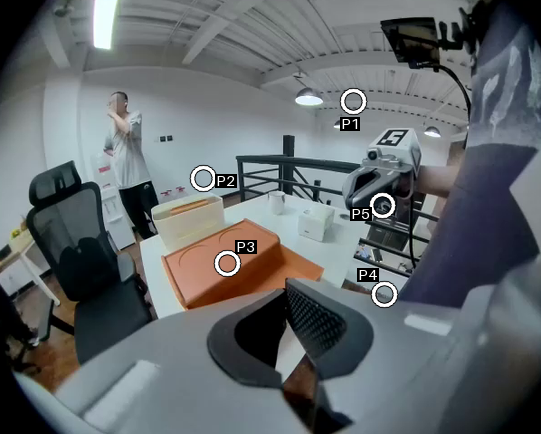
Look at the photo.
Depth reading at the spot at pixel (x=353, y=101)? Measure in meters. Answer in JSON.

{"result_m": 2.80}

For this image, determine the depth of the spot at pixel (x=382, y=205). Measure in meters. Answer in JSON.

{"result_m": 0.23}

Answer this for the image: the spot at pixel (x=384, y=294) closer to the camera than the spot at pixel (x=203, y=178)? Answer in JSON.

{"result": true}

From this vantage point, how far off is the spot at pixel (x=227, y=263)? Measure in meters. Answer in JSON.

{"result_m": 0.28}

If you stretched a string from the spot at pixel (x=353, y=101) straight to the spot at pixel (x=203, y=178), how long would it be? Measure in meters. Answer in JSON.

{"result_m": 4.46}

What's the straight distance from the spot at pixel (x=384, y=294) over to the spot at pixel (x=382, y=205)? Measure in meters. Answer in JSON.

{"result_m": 1.47}

